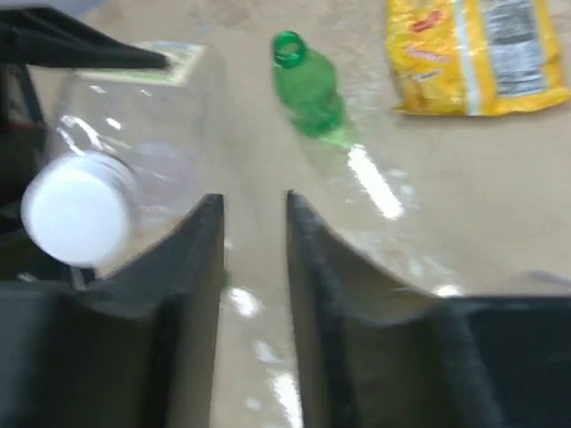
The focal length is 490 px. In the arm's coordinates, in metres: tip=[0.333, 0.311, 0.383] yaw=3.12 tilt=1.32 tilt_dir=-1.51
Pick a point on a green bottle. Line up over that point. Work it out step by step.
Green bottle: pixel (305, 76)
Spot straight below the gripper: (369, 314)
Gap right in the picture ≈ -0.028 m
Gap up in the picture ≈ 0.192 m
Picture right, in the arm's axes = (cos(yaw), sin(yaw)) = (cos(3.12), sin(3.12)) = (-1.000, 0.022)
Picture up, in the arm's axes = (-sin(yaw), cos(yaw)) = (-0.022, -1.000)
Move = gap right × picture right + gap up × picture up = -0.028 × (-1.000, 0.022) + 0.192 × (-0.022, -1.000) = (0.024, -0.193) m
New position = tip + move = (0.333, 0.311) + (0.024, -0.193) = (0.357, 0.118) m
Length of the move = √(0.024² + (-0.193)²) = 0.194 m
Lined up to begin with (within 0.02 m)? 0.194 ≥ 0.02, so no
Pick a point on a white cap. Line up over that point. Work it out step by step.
White cap: pixel (76, 204)
Spot straight below the gripper: (369, 314)
Gap right in the picture ≈ -0.069 m
Gap up in the picture ≈ 0.008 m
Picture right, in the arm's axes = (cos(yaw), sin(yaw)) = (cos(3.12), sin(3.12)) = (-1.000, 0.022)
Picture up, in the arm's axes = (-sin(yaw), cos(yaw)) = (-0.022, -1.000)
Move = gap right × picture right + gap up × picture up = -0.069 × (-1.000, 0.022) + 0.008 × (-0.022, -1.000) = (0.069, -0.010) m
New position = tip + move = (0.333, 0.311) + (0.069, -0.010) = (0.402, 0.301) m
Length of the move = √(0.069² + (-0.010)²) = 0.070 m
Lined up to begin with (within 0.02 m)? 0.070 ≥ 0.02, so no
